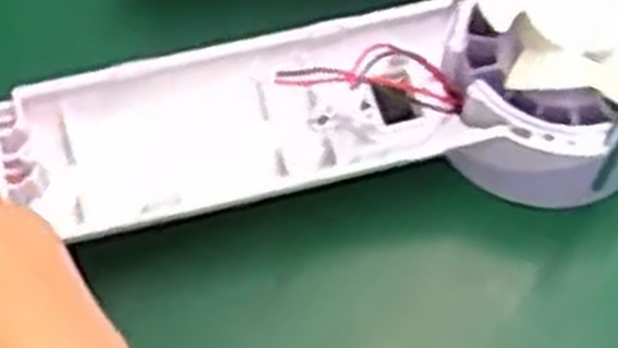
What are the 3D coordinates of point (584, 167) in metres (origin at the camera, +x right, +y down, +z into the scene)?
(0.067, -0.002, 0.272)

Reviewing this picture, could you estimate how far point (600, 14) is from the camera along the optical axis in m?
0.270

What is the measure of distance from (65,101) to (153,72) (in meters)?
0.023

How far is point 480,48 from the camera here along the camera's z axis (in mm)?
286

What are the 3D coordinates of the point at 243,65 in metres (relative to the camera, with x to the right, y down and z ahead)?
(-0.016, -0.027, 0.277)

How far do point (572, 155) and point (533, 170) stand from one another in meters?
0.012

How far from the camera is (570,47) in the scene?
0.263 m

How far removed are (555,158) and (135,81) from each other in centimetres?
10.5

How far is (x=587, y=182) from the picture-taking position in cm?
28.0

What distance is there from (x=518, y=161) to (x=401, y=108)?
3.2cm

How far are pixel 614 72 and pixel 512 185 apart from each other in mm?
43

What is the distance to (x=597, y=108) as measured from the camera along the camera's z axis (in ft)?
0.911

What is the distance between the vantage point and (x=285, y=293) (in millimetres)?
291

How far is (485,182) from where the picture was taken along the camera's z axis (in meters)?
0.291

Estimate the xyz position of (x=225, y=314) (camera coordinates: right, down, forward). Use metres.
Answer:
(-0.021, 0.036, 0.288)

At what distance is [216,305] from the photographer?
0.949 feet

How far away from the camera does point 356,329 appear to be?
0.284 m
